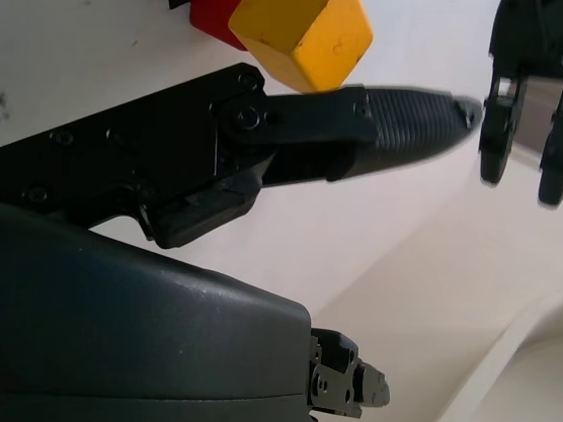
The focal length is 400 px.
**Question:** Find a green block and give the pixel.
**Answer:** I'd need a view that shows the green block, and this one doesn't.

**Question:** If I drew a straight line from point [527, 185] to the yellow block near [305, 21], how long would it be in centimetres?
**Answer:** 79.0 cm

